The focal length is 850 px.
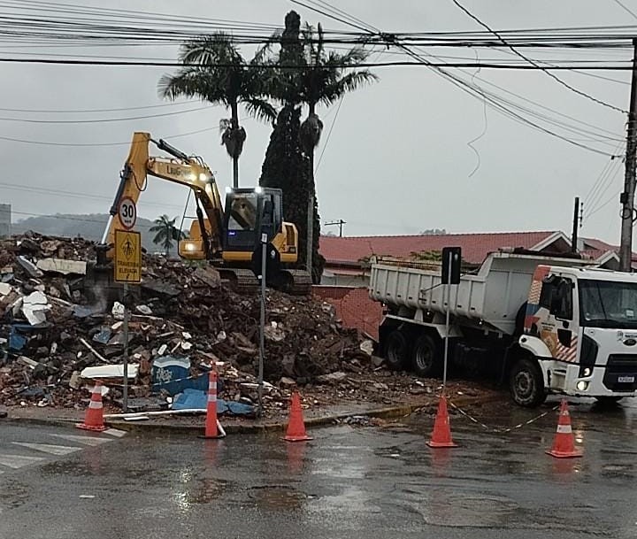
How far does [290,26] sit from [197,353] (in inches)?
957

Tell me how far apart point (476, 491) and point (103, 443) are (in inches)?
209

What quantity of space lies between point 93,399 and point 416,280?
9.95 metres

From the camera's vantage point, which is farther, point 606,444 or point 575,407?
point 575,407

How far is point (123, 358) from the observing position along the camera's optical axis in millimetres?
15500

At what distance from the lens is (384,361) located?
2175 centimetres

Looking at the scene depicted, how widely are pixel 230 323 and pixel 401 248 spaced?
26.7 m

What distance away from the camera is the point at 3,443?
37.5ft

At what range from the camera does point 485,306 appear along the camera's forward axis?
18.1 meters

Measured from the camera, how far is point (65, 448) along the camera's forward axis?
11234 millimetres

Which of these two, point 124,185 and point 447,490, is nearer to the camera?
point 447,490

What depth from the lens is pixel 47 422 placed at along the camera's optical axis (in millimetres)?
13195

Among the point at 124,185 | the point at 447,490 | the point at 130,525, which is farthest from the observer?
the point at 124,185

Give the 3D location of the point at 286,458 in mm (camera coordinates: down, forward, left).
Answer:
(2463, 11055, 420)

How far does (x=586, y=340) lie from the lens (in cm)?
1574

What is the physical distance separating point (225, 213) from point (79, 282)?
6.54 metres

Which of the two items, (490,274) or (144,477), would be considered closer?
(144,477)

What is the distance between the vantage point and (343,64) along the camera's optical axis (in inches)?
1282

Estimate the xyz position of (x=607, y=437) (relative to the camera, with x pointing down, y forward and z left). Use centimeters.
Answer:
(274, 1384, -471)

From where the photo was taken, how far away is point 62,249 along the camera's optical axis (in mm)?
23219

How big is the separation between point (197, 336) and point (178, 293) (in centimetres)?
255

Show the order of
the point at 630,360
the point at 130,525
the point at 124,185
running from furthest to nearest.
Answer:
the point at 124,185 → the point at 630,360 → the point at 130,525

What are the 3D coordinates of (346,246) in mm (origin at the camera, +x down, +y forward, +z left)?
(-1349, 49844, -1635)
